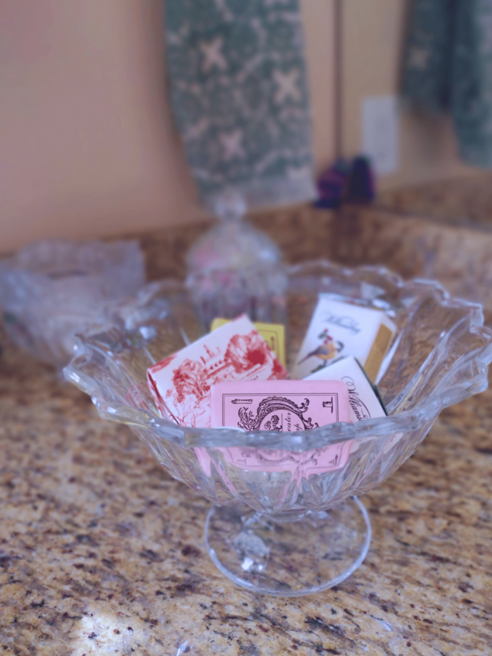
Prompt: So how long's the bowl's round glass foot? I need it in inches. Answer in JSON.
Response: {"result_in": 4.0}

